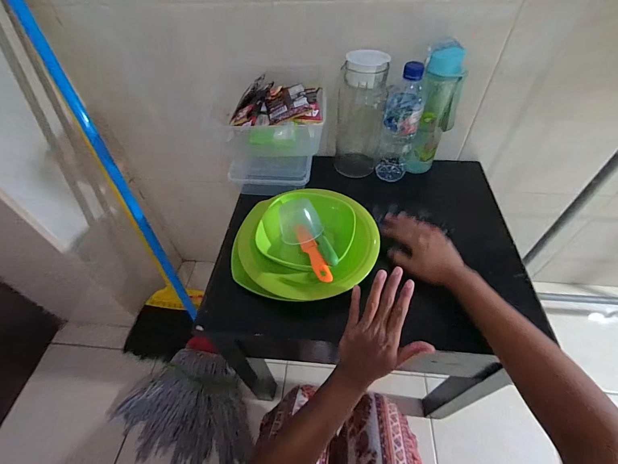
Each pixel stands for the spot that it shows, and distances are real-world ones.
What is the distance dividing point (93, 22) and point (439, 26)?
68.4 centimetres

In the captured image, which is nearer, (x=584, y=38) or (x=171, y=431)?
(x=584, y=38)

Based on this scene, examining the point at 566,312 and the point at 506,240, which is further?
the point at 566,312

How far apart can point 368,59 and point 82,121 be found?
0.542 m

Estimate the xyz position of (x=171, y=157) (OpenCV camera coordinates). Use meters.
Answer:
(-0.436, -0.235, 0.944)

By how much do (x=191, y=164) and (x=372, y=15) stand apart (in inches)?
28.28

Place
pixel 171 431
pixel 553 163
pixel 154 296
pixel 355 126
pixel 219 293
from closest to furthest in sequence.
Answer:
pixel 219 293 → pixel 355 126 → pixel 553 163 → pixel 171 431 → pixel 154 296

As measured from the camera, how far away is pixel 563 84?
23.45 inches

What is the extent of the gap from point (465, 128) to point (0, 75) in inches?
34.93

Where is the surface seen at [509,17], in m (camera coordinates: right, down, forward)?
(0.327, -0.349, 0.488)

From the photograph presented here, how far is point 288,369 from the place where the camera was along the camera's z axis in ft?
2.901

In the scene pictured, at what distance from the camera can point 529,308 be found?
1.507ft

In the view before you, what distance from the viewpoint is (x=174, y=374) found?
84.6cm

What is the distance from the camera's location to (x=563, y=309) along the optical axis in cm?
108.5

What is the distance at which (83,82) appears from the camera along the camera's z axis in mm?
654

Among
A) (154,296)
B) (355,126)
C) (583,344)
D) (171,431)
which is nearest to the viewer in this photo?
(355,126)

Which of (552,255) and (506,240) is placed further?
(552,255)

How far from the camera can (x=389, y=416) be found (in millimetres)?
571

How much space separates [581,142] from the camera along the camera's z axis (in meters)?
0.638

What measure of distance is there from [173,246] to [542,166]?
1.117 metres

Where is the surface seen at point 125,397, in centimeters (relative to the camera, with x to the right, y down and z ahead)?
(-52.0, 47.0, 84.9)

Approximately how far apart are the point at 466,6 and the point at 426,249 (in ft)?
1.293

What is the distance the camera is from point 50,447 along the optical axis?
790mm
